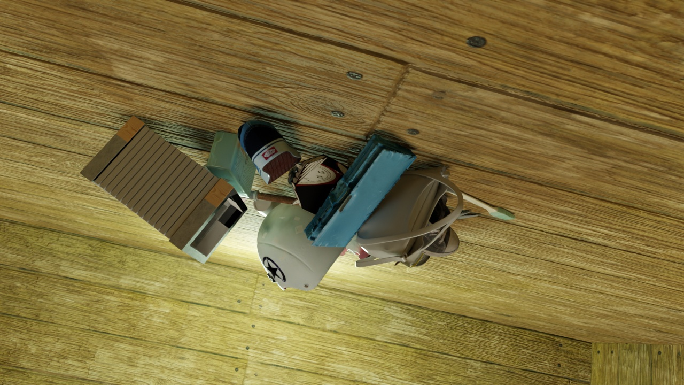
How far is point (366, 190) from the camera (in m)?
0.825
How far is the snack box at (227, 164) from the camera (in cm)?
98.4
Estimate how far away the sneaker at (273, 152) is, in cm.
88.7
